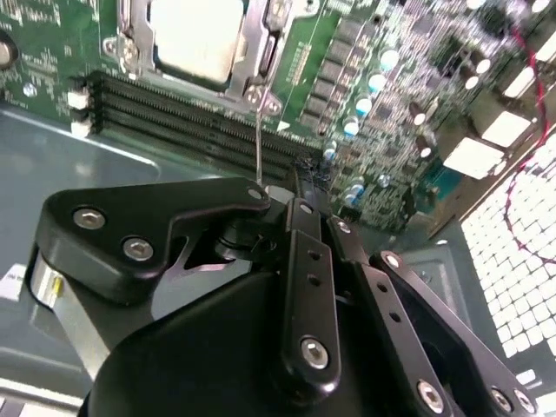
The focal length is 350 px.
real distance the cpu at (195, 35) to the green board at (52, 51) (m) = 0.091
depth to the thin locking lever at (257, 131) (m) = 0.208
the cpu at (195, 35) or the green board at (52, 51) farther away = green board
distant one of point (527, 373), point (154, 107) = point (154, 107)
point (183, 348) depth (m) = 0.060
